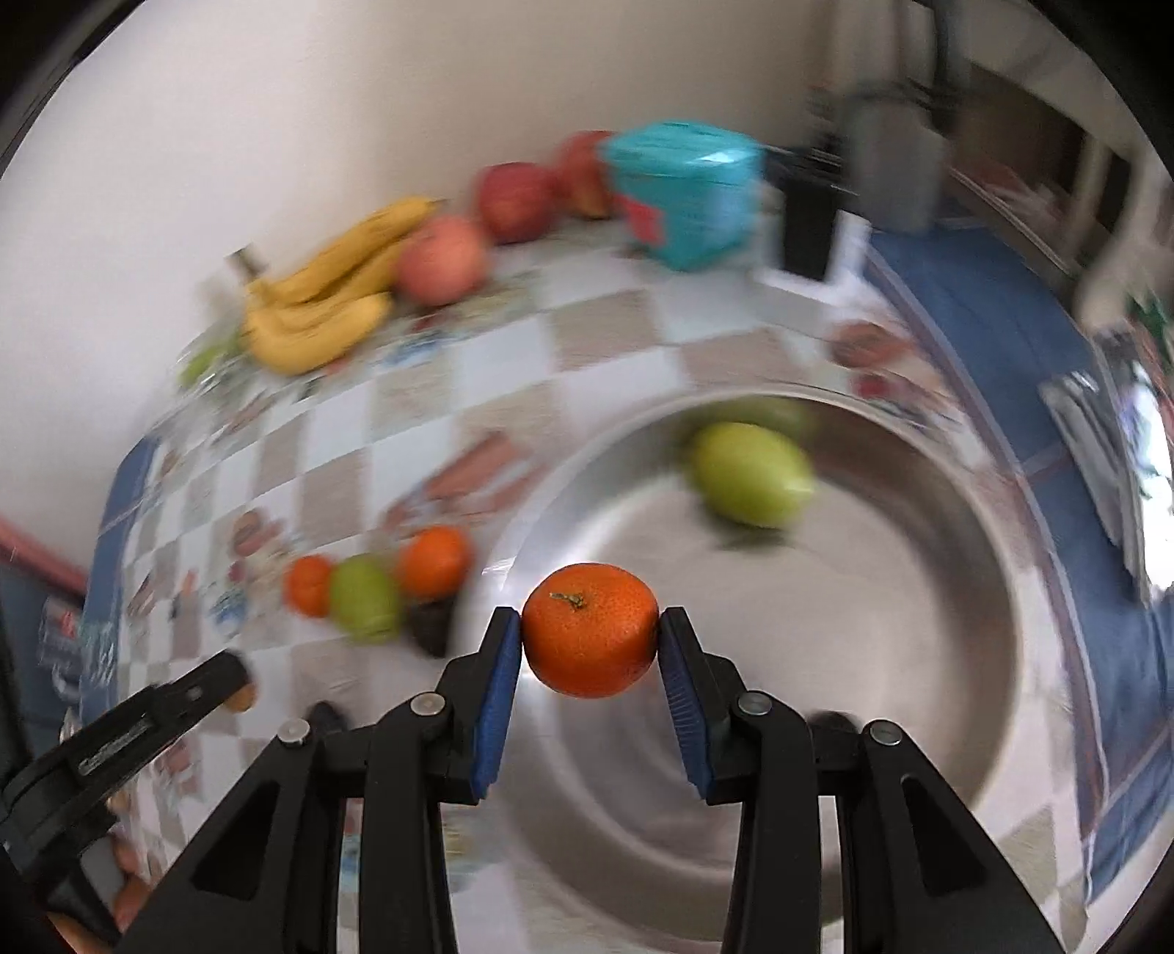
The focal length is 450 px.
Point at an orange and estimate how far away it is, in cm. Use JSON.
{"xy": [588, 621], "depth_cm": 11.2}
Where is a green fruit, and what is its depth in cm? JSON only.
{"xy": [756, 478], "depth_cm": 16.3}
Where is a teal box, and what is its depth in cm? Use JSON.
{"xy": [682, 180], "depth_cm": 20.0}
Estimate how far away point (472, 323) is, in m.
0.291
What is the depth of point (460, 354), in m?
0.279
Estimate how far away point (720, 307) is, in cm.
24.5
